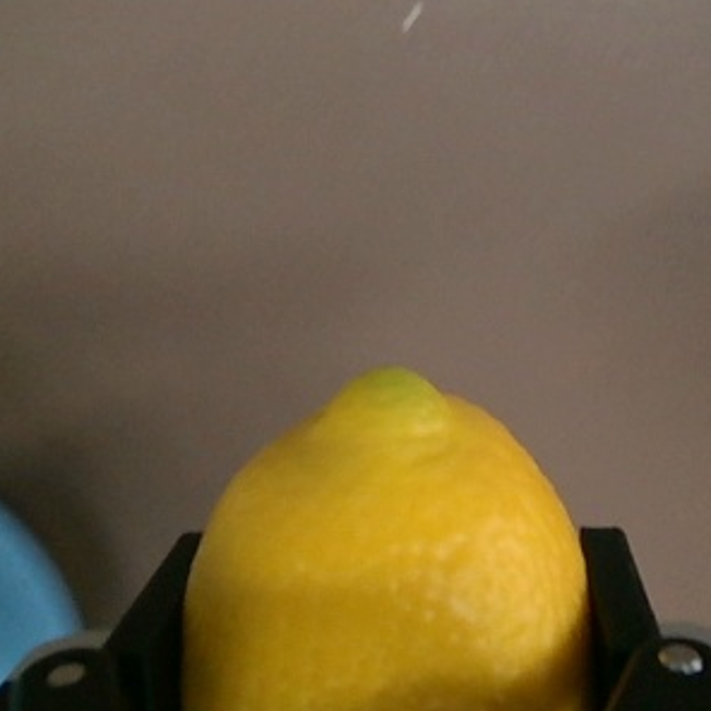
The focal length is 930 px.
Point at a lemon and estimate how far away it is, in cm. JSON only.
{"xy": [390, 620], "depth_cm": 11.3}
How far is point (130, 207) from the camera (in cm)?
32.6
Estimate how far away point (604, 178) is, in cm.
34.3
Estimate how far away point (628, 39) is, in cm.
33.6
